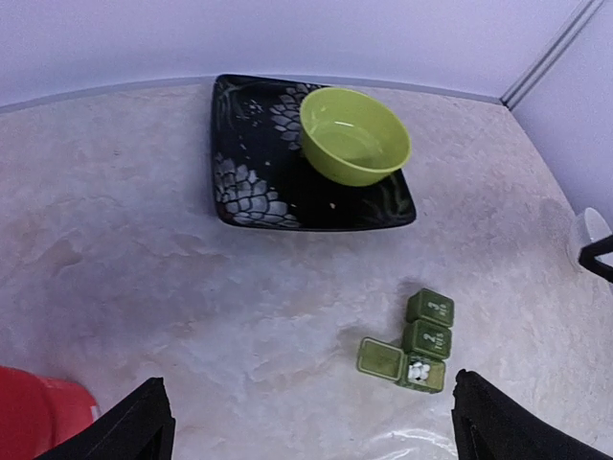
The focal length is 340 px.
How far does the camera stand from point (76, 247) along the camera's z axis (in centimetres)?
23.0

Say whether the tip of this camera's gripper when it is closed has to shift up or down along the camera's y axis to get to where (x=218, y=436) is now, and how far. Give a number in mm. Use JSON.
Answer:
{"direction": "down", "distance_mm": 94}

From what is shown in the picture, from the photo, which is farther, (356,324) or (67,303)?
(356,324)

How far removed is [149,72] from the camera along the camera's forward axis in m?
0.35

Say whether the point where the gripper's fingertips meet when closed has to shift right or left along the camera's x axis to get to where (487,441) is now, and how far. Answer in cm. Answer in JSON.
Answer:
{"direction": "right", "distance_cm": 4.9}

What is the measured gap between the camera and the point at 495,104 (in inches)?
23.32

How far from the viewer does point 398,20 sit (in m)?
0.40

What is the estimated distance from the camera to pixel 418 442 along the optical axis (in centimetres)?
23.9

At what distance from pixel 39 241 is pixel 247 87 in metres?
0.26

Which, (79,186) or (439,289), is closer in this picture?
(79,186)

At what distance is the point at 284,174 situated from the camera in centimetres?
31.6

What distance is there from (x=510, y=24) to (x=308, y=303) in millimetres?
575

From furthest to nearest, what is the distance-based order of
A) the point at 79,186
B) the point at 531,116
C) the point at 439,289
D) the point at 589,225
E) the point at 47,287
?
1. the point at 531,116
2. the point at 589,225
3. the point at 439,289
4. the point at 79,186
5. the point at 47,287

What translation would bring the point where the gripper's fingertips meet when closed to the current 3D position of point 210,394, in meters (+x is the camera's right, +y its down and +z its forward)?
(-0.071, 0.066, 0.121)

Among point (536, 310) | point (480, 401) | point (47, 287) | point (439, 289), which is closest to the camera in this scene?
point (480, 401)

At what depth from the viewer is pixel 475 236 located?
377 millimetres

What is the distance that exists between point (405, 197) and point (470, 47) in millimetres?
371

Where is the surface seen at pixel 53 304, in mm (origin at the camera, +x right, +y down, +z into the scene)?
(-195, 56, 204)

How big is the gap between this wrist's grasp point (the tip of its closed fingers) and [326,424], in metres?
0.17

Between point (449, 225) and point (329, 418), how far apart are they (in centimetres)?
25.2

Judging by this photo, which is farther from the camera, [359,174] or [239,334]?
[359,174]

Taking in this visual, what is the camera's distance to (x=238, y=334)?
24.3 cm

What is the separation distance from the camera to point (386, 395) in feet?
0.83

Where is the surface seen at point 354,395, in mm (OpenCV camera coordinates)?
(37, 131, 246)

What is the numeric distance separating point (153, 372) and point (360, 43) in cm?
46.1

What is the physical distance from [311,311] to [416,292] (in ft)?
0.32

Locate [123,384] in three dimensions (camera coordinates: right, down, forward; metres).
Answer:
(-0.131, 0.109, 0.198)
